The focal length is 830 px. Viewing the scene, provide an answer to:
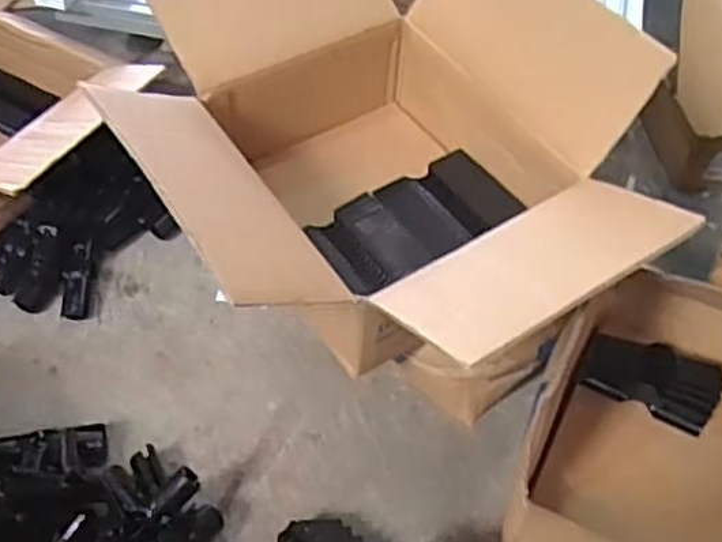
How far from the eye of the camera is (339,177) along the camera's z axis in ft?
3.049

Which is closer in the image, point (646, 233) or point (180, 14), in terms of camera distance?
point (646, 233)

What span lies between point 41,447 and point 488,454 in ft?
1.544

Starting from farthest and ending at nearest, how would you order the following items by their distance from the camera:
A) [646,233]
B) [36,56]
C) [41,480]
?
[36,56] > [41,480] > [646,233]

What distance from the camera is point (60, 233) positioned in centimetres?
102.2

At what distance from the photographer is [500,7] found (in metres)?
0.828

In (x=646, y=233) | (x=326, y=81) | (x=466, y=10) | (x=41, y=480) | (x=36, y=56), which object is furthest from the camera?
(x=36, y=56)

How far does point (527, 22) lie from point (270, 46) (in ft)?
0.913

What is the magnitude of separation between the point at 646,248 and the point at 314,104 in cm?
44.5

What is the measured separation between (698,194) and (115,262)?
0.792m

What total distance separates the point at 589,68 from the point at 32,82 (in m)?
0.854

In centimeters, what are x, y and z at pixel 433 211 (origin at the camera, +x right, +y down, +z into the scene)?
(7.9, -6.5, 90.0)

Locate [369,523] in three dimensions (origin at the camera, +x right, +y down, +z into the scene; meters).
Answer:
(0.009, 0.253, 0.833)

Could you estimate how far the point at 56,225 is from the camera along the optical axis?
3.354 ft

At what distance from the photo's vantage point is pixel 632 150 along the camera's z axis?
1.207m

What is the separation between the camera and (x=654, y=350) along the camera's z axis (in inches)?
34.97

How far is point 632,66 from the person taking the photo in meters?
0.751

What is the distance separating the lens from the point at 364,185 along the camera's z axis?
92.4 centimetres

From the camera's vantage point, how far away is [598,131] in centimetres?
79.2

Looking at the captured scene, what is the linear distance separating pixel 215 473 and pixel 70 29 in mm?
830

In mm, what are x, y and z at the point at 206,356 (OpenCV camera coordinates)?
(-181, 100, 964)

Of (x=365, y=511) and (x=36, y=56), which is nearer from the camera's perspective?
(x=365, y=511)

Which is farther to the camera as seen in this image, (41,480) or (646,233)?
(41,480)
